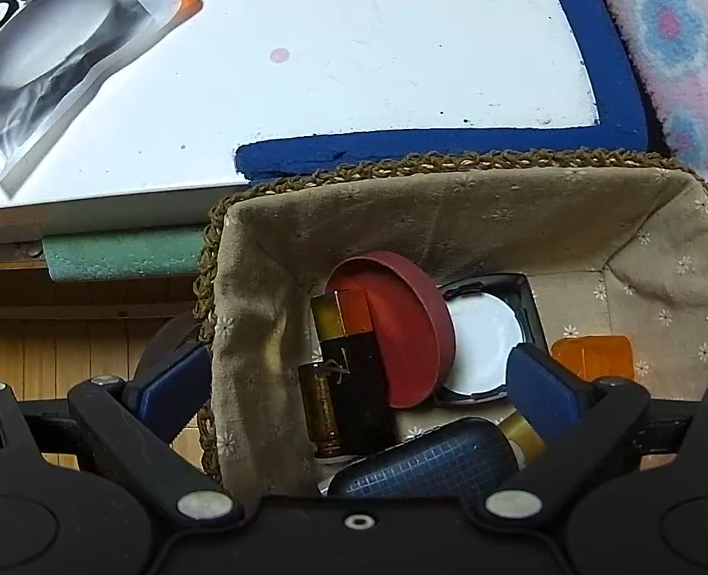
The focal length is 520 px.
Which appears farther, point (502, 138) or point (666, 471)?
point (502, 138)

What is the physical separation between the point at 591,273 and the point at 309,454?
0.182m

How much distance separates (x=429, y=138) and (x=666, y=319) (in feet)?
0.496

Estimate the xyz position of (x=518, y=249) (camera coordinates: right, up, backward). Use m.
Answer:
(0.082, 0.018, -0.252)

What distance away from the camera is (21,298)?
19.61 inches

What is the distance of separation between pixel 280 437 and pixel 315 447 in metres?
0.033

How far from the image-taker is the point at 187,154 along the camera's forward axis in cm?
24.2

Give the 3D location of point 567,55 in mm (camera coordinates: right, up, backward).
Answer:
(119, 126, -253)

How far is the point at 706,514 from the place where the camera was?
0.052 metres

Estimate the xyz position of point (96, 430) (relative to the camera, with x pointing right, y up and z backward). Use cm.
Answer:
(-4.4, -2.5, -7.9)

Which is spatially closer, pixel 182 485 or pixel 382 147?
pixel 182 485

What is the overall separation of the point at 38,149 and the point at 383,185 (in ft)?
0.617

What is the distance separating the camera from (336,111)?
24.6 cm

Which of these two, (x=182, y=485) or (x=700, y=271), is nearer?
(x=182, y=485)

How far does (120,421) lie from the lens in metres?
0.083

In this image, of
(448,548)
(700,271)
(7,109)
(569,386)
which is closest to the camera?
(448,548)

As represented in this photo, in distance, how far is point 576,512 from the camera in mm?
59

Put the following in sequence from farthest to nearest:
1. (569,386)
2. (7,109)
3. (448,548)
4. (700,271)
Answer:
(7,109), (700,271), (569,386), (448,548)

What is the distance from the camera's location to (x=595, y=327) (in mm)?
272

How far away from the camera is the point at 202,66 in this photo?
253 millimetres

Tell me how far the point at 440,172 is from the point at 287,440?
13.6cm

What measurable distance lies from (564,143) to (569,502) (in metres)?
0.210

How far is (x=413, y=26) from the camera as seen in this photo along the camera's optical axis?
0.846ft
